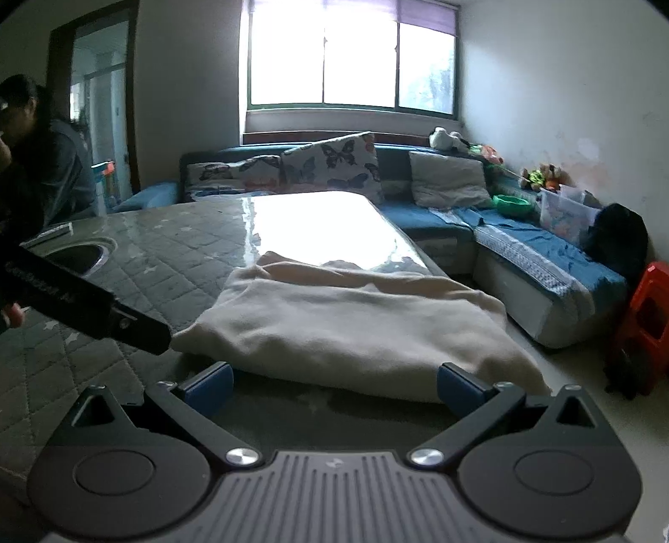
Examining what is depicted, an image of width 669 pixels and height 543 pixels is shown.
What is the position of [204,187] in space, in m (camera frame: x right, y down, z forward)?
(-0.799, -0.528, 1.781)

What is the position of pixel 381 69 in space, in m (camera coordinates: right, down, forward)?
(0.451, -1.954, 2.549)

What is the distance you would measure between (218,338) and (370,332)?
112 mm

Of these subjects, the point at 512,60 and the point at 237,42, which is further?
the point at 512,60

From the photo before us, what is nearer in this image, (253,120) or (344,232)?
(344,232)

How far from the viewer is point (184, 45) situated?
1.55 metres

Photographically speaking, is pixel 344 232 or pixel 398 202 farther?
pixel 398 202

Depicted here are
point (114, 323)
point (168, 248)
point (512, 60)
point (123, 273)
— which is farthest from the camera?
point (512, 60)

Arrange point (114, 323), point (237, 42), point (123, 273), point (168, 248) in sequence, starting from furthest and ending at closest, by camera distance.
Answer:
point (237, 42) → point (168, 248) → point (123, 273) → point (114, 323)

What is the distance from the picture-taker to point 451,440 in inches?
2.31

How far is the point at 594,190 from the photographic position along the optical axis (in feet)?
4.67

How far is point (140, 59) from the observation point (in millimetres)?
1506

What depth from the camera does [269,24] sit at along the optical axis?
2197 mm

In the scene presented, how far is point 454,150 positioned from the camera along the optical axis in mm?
2200

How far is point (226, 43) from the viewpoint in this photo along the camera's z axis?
1.62m

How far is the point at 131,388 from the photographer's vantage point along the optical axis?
0.624 ft

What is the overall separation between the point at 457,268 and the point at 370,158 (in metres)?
0.91

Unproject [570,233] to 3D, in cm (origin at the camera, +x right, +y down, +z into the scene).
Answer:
(136.3, -24.1, 143.5)

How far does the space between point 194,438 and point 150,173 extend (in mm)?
2355

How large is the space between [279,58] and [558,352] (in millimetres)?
3041

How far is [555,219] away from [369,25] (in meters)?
2.40

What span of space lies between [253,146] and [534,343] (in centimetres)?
202.3

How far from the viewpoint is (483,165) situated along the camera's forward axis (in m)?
2.17
